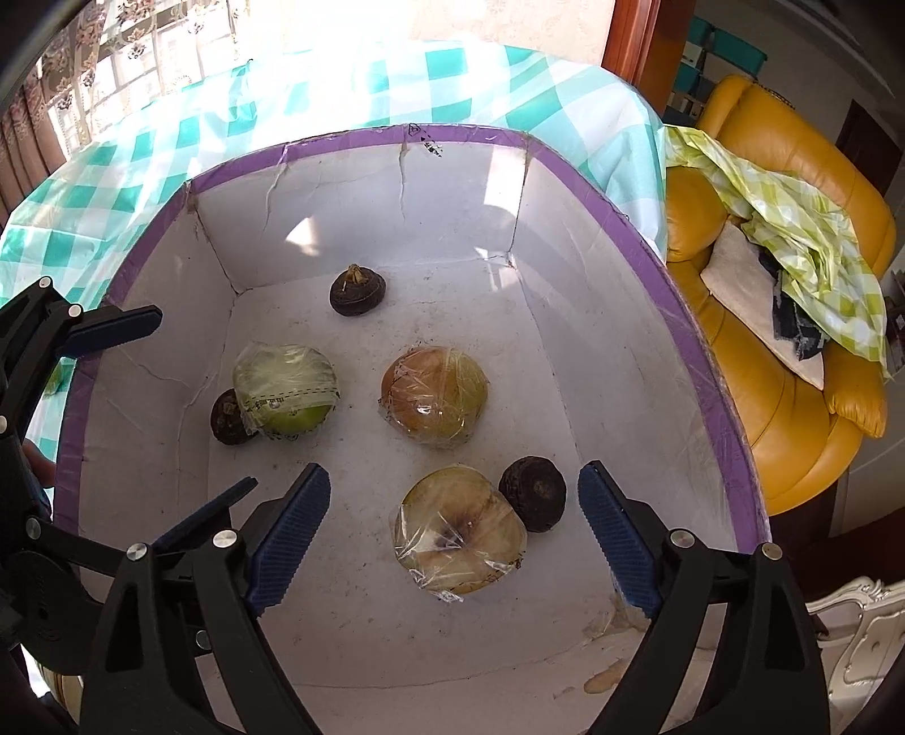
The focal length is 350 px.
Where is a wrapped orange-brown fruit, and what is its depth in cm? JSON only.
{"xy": [433, 396], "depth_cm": 18.2}
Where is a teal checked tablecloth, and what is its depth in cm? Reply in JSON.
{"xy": [340, 91], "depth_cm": 36.0}
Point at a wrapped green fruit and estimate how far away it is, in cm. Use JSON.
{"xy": [286, 390], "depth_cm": 16.5}
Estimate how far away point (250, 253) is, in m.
0.225
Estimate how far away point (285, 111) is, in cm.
36.6
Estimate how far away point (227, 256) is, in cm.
21.7
